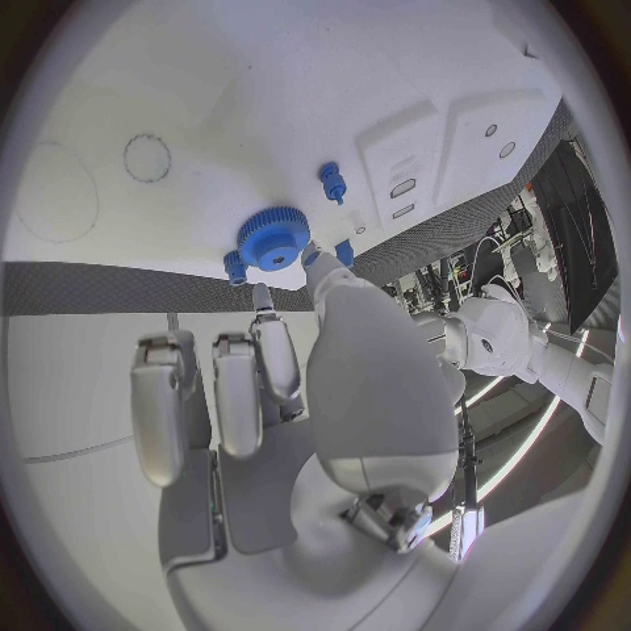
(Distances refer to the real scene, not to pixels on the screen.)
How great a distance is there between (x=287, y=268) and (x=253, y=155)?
0.146 m

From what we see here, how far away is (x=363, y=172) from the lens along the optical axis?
10.7cm

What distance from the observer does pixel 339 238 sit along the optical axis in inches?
7.51

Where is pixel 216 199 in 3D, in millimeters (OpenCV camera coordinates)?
(-57, -57, 90)

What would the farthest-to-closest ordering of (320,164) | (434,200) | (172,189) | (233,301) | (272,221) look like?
(233,301), (434,200), (272,221), (320,164), (172,189)

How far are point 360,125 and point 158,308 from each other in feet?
0.840

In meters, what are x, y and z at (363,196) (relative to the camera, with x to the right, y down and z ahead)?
(0.045, -0.080, 0.132)

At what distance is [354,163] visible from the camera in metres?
0.099

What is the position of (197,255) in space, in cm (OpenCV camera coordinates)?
(-9.4, -4.1, 12.9)

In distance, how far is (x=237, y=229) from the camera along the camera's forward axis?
12.3cm

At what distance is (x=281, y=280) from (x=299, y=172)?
163 millimetres

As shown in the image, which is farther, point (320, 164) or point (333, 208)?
point (333, 208)

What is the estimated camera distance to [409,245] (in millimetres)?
282

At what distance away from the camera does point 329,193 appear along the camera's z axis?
0.329 ft

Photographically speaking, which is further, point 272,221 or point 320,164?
point 272,221

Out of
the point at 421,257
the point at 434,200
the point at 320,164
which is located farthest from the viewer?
the point at 421,257

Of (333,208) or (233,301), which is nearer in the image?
(333,208)

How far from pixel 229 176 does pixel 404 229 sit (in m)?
0.217

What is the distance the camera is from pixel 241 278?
5.94 inches

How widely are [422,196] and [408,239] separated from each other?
128 mm

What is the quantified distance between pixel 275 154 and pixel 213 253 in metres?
0.089

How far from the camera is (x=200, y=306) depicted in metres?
0.231

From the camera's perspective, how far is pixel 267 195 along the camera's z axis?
105 millimetres
